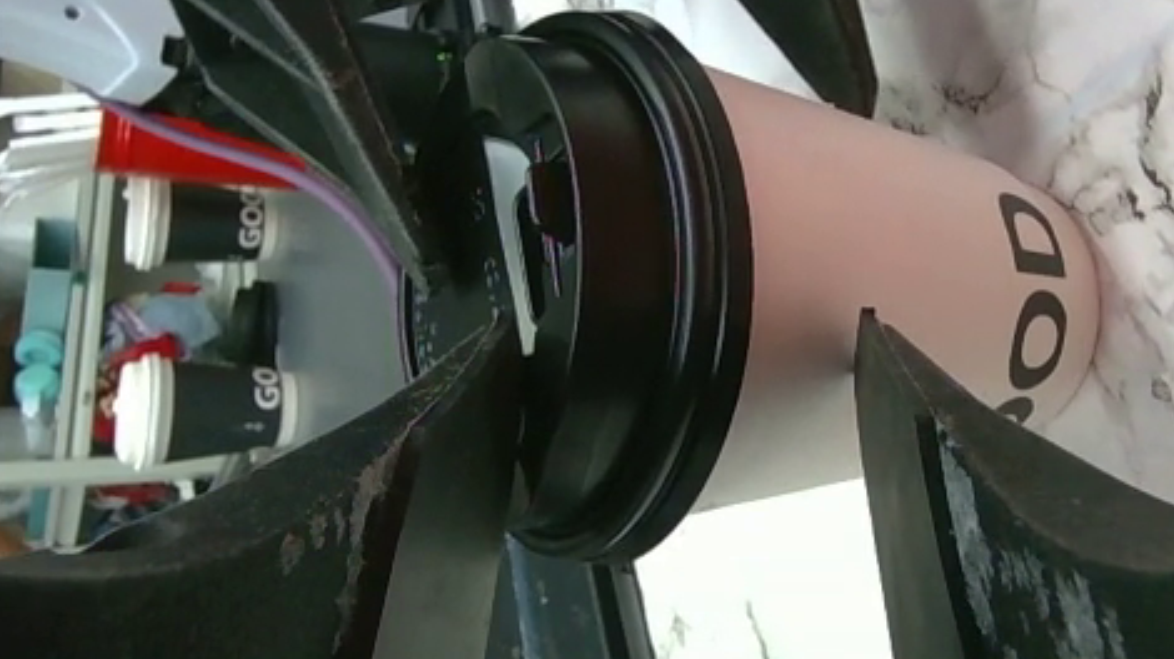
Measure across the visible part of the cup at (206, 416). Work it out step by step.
Actual span ≈ 7.0 cm
Edges: (206, 365), (206, 455)
Apparent span = 455 - 365 = 90 px
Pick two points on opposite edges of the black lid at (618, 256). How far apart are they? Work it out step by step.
Actual span ≈ 8.0 cm
Edges: (594, 16), (648, 547)
Apparent span = √((648 - 594)² + (547 - 16)²) = 534 px
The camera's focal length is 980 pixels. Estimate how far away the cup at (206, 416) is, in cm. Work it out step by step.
Depth = focal length × actual span / apparent span = 980 × 7.0 / 90 = 76.2 cm
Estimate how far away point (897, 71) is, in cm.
25.8
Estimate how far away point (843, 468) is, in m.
0.168
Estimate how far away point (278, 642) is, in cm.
6.6
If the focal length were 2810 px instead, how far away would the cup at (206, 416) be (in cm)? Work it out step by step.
Depth = focal length × actual span / apparent span = 2810 × 7.0 / 90 = 218.6 cm
